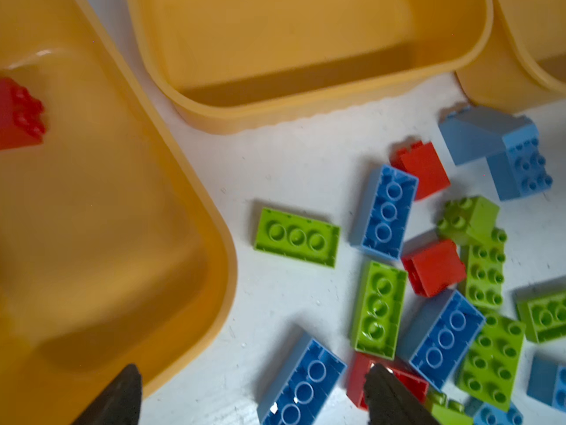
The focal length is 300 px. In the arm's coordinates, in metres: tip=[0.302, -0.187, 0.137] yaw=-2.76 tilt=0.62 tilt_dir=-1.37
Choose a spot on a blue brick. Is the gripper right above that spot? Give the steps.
Blue brick: pixel (296, 395)
Where the gripper would land: (226, 307)
Error right in the picture ~ 0.047 m
Error up in the picture ~ -0.054 m
Picture right, in the arm's axes = (cos(yaw), sin(yaw)) = (cos(-2.76), sin(-2.76)) = (-0.928, -0.372)
Picture up, in the arm's axes = (-sin(yaw), cos(yaw)) = (0.372, -0.928)
Move = error right * picture right + error up * picture up = 0.047 * (-0.928, -0.372) + (-0.054) * (0.372, -0.928) = (-0.064, 0.033) m
Target = tip + move = (0.302, -0.187) + (-0.064, 0.033) = (0.238, -0.154) m
Length of the move = sqrt((-0.064)**2 + 0.033**2) = 0.072 m
Lined up (within 0.02 m)? 0.072 >= 0.02, so no
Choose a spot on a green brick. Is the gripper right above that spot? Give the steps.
Green brick: pixel (296, 236)
Where the gripper would land: (226, 307)
Error right in the picture ~ 0.053 m
Error up in the picture ~ 0.050 m
Picture right, in the arm's axes = (cos(yaw), sin(yaw)) = (cos(-2.76), sin(-2.76)) = (-0.928, -0.372)
Picture up, in the arm's axes = (-sin(yaw), cos(yaw)) = (0.372, -0.928)
Move = error right * picture right + error up * picture up = 0.053 * (-0.928, -0.372) + 0.050 * (0.372, -0.928) = (-0.031, -0.066) m
Target = tip + move = (0.302, -0.187) + (-0.031, -0.066) = (0.271, -0.253) m
Length of the move = sqrt((-0.031)**2 + (-0.066)**2) = 0.073 m
Lined up (within 0.02 m)? 0.073 >= 0.02, so no
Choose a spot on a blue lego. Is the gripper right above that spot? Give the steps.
Blue lego: pixel (561, 388)
Where the gripper would land: (226, 307)
Error right in the picture ~ 0.261 m
Error up in the picture ~ -0.062 m
Picture right, in the arm's axes = (cos(yaw), sin(yaw)) = (cos(-2.76), sin(-2.76)) = (-0.928, -0.372)
Picture up, in the arm's axes = (-sin(yaw), cos(yaw)) = (0.372, -0.928)
Move = error right * picture right + error up * picture up = 0.261 * (-0.928, -0.372) + (-0.062) * (0.372, -0.928) = (-0.265, -0.040) m
Target = tip + move = (0.302, -0.187) + (-0.265, -0.040) = (0.037, -0.227) m
Length of the move = sqrt((-0.265)**2 + (-0.040)**2) = 0.268 m
Lined up (within 0.02 m)? 0.268 >= 0.02, so no
